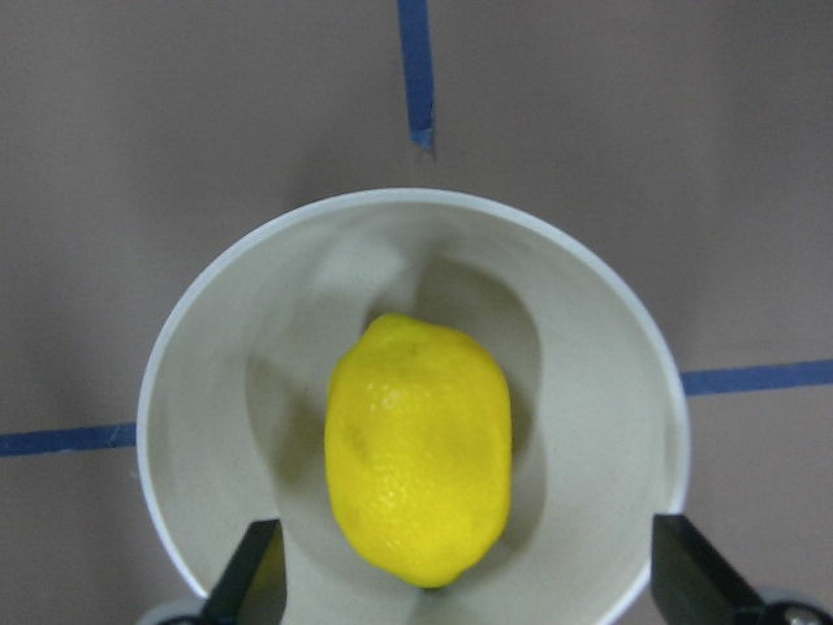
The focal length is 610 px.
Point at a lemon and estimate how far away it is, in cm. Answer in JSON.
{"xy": [418, 430], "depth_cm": 17.2}
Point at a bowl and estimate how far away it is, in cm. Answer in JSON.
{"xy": [250, 345], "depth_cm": 20.1}
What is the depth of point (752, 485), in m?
0.237
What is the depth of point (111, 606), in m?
0.267
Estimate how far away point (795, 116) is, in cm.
20.5
